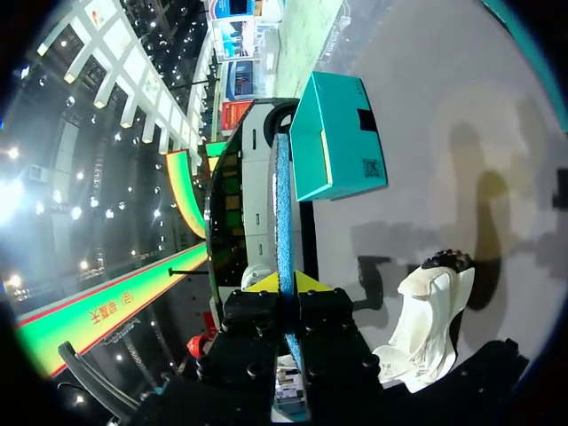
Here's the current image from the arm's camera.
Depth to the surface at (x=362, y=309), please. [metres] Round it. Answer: 0.5
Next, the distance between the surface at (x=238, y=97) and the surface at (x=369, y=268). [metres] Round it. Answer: 7.1
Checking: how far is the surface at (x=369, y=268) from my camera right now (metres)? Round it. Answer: 0.5
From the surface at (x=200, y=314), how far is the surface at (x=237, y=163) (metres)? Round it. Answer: 5.8
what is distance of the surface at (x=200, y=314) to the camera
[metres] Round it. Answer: 5.4
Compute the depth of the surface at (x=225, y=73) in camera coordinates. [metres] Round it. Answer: 5.7
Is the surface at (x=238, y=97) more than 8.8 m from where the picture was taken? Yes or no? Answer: no
